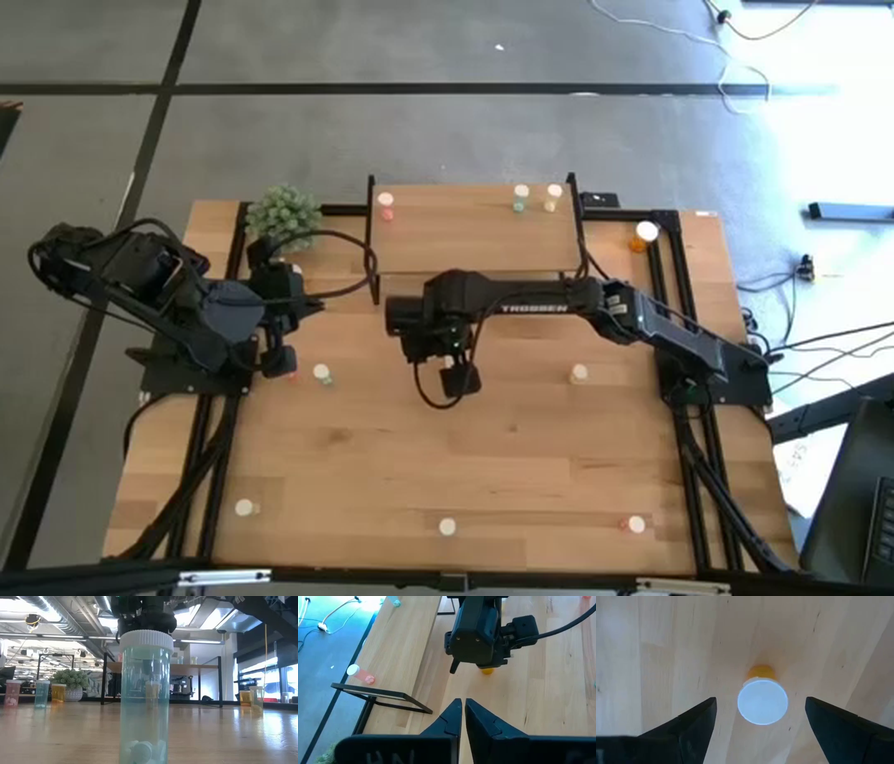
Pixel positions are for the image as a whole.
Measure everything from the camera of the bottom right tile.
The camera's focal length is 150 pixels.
The TCP must translate sideways to align with the white-capped orange cylindrical medicine bottle at pixel (762, 697), by 0.6 centimetres to the right.
Along the camera's viewing axis, the white-capped orange cylindrical medicine bottle at pixel (762, 697) is 13.2 centimetres out.
